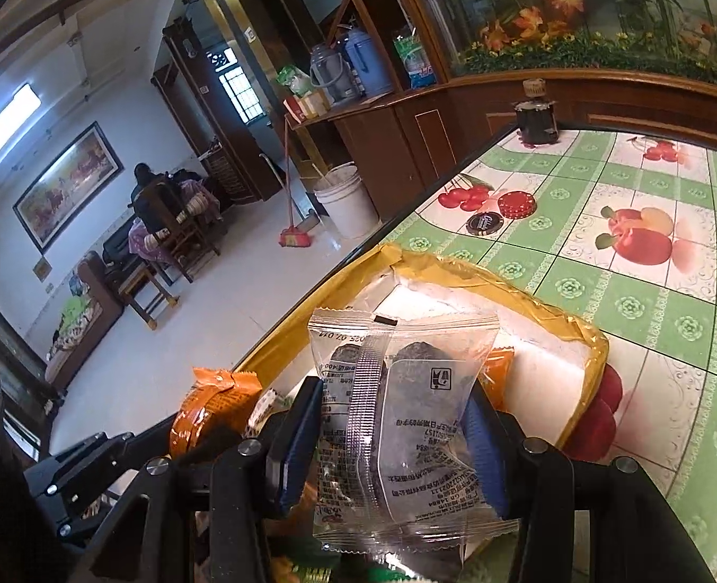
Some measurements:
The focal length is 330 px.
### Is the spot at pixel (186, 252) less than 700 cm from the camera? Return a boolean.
true

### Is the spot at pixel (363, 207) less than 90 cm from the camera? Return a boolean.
false

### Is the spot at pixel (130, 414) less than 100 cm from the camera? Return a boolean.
false

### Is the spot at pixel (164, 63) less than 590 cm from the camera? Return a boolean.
true

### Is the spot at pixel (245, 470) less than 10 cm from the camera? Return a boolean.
true

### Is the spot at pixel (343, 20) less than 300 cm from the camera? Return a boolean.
true

